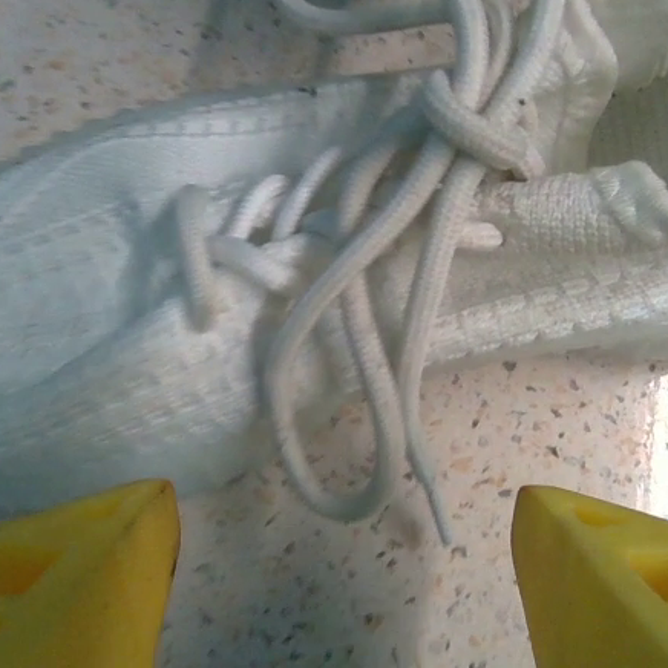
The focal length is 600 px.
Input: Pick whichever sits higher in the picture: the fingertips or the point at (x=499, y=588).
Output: the fingertips
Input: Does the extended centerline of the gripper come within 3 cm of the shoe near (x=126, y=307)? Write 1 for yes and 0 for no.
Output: 0
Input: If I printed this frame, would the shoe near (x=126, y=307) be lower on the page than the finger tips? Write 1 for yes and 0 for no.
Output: 0
